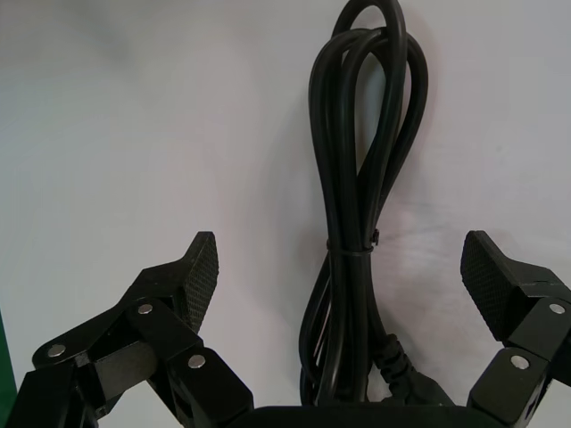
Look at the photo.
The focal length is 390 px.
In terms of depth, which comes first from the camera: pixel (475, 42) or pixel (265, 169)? pixel (475, 42)
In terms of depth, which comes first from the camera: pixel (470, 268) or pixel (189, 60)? pixel (470, 268)
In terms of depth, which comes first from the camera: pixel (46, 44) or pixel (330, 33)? pixel (330, 33)
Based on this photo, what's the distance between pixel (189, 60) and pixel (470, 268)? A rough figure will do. 172 mm
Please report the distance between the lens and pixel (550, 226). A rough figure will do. 152 mm
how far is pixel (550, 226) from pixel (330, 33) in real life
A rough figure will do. 127 mm
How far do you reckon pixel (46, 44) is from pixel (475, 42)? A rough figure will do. 247 mm
